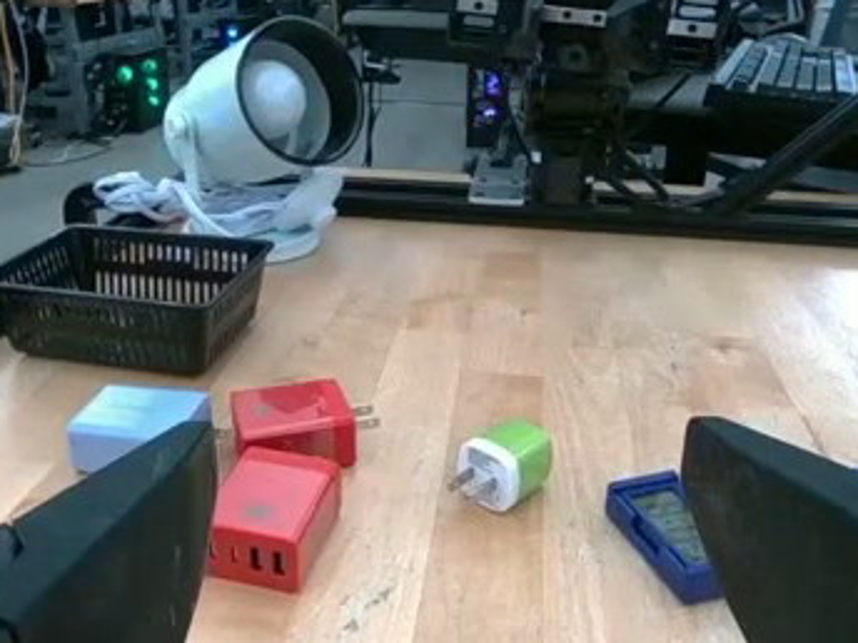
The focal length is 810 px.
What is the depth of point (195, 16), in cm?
555.0
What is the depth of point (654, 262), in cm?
64.7
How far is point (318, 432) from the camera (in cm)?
38.4
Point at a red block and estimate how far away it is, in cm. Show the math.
Pixel: (273, 517)
Edges: (261, 587), (287, 453)
Span in pixels = sqrt((287 - 261)^2 + (587 - 453)^2) = 136 px
Actual span ≈ 5.8 cm
Depth = focal length * actual span / span in pixels = 810 * 5.8 / 136 = 34.5 cm
